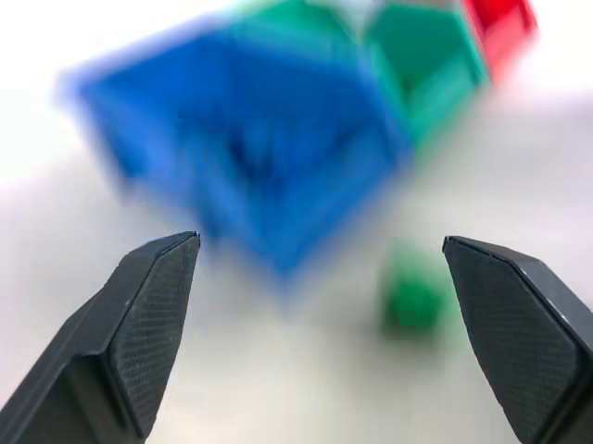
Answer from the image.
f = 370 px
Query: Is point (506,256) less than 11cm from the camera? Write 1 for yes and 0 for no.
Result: 1
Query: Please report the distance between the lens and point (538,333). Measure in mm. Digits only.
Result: 65
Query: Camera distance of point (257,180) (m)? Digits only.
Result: 0.226
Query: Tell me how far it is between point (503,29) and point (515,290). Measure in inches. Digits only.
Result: 13.1
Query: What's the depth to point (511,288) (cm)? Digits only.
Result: 7.2
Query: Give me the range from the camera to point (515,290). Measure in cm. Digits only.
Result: 7.1
